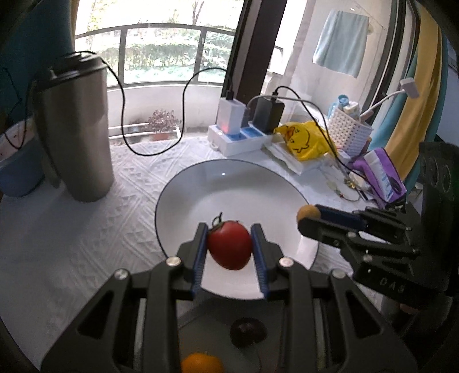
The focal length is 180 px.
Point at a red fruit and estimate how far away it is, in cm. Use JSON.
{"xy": [228, 240], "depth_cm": 10.3}
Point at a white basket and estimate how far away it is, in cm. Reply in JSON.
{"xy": [349, 135], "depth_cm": 32.7}
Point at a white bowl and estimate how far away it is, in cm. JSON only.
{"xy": [251, 194], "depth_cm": 23.2}
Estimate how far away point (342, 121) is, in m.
0.34
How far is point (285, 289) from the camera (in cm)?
6.5
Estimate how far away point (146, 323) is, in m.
0.04
